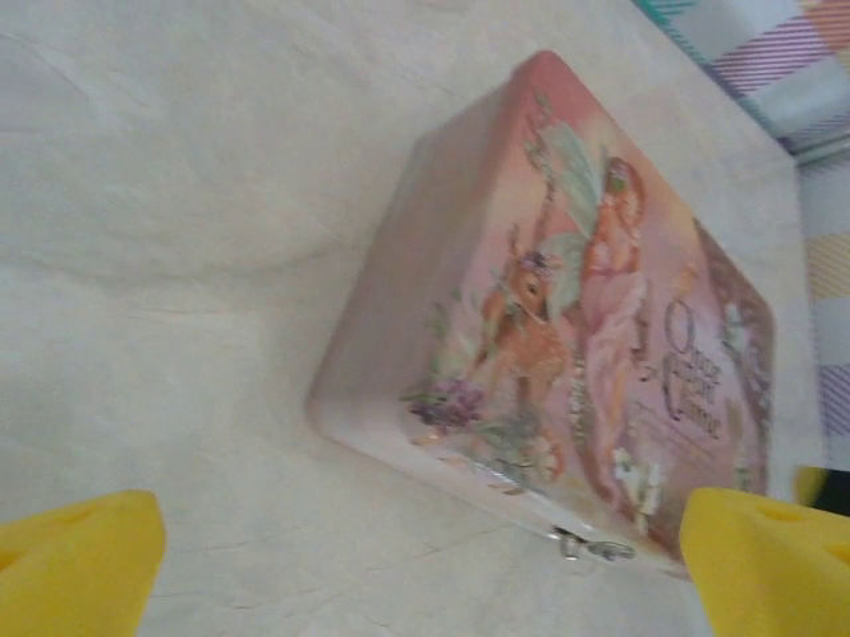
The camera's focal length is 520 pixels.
Is the pink tin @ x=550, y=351 left or right of the gripper, and by how much? Answer in inches. Return JSON. Use signs: + is right.
Answer: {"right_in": 1.9}
Tool tip moves 2 in along its heading. Still short of the pink tin afterwards? Return JSON.
Answer: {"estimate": true}
